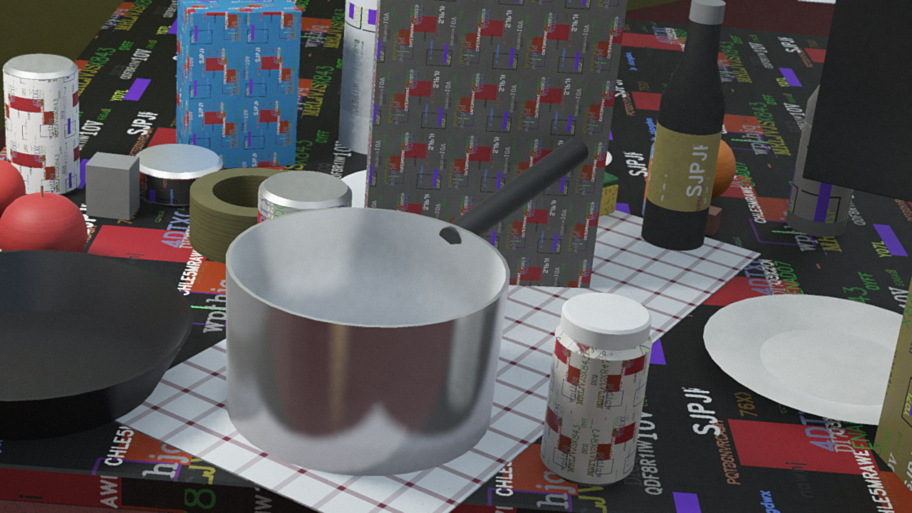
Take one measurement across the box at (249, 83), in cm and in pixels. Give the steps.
Physical span ≈ 12.0 cm
Endpoints: (176, 83), (297, 84)
Span in the image = √((297 − 176)² + (84 − 83)²) = 121 px
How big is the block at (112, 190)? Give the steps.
Physical span ≈ 5.8 cm
Endpoints: (112, 154), (112, 218)
Span in the image = 218 − 154 = 64 px
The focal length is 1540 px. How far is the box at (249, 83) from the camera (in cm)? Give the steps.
Distance = focal length × physical span / span in the image = 1540 × 12.0 / 121 = 152.7 cm
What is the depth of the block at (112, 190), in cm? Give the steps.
Distance = focal length × physical span / span in the image = 1540 × 5.8 / 64 = 139.6 cm
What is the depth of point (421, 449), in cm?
104.7
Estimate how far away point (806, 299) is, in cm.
133.6
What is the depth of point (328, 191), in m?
1.21
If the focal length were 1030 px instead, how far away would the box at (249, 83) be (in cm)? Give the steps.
Distance = focal length × physical span / span in the image = 1030 × 12.0 / 121 = 102.1 cm
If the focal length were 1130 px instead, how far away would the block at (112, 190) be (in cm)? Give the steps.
Distance = focal length × physical span / span in the image = 1130 × 5.8 / 64 = 102.4 cm
